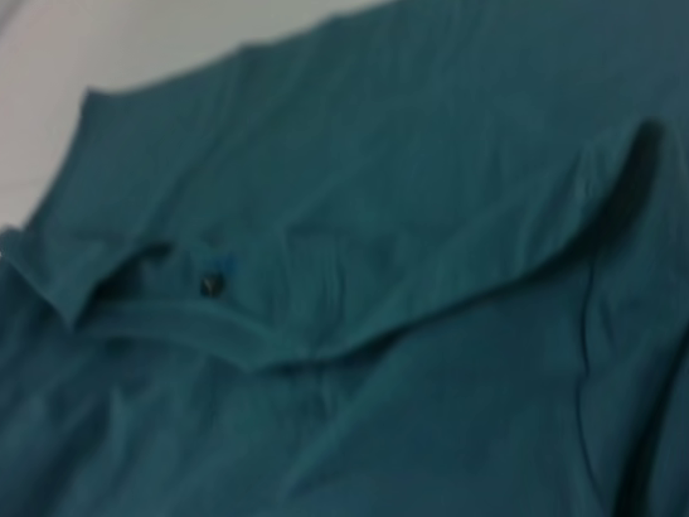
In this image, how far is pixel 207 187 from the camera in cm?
51.8

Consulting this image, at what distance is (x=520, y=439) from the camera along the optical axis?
0.950 feet

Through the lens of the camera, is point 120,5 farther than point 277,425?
Yes

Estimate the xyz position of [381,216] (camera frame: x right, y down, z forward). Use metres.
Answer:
(0.020, -0.023, 0.406)

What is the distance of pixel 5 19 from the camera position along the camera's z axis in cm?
104.4

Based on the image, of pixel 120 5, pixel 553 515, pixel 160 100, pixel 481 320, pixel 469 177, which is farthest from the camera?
pixel 120 5

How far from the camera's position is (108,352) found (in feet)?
1.503

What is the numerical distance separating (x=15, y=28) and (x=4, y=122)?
0.813 ft

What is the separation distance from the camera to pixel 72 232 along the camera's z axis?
580 millimetres

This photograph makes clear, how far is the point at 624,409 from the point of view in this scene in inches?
10.91

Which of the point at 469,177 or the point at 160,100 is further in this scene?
the point at 160,100

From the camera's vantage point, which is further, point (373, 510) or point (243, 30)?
point (243, 30)

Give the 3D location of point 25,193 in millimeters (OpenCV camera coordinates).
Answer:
(-279, -57, 680)

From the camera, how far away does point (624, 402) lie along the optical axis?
0.279 metres

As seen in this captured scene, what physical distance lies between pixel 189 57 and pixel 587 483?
522 mm

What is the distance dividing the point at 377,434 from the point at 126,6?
2.175 feet

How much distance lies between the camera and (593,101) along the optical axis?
37.3 centimetres

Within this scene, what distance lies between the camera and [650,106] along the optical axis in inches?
13.87

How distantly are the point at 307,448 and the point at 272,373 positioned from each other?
54mm

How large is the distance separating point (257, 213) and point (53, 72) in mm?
476

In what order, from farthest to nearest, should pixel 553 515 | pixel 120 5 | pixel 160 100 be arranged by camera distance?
1. pixel 120 5
2. pixel 160 100
3. pixel 553 515

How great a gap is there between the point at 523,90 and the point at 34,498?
34.2 cm

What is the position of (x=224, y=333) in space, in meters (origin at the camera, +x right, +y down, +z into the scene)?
(-0.064, 0.040, 0.411)
